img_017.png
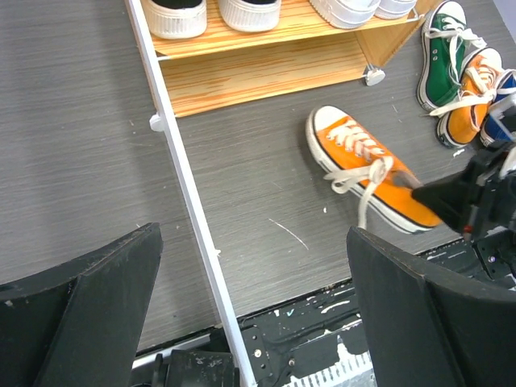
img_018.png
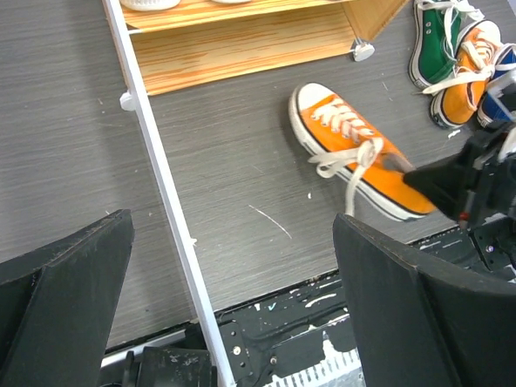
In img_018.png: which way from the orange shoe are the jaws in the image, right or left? left
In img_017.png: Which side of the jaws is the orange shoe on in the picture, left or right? right
